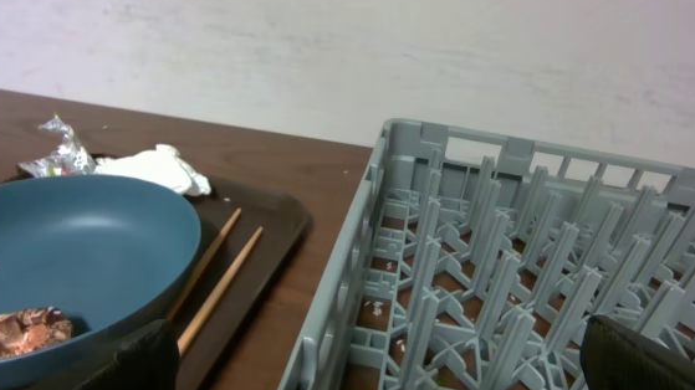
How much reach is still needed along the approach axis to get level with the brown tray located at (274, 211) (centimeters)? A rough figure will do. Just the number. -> 32
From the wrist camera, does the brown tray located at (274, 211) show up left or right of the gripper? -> left
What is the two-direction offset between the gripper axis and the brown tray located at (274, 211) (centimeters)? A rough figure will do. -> 11 left and 12 down
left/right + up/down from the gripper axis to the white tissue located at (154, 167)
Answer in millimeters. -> 235 left and 68 down
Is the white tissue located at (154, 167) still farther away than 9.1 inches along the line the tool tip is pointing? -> Yes
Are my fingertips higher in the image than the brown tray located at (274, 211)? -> No
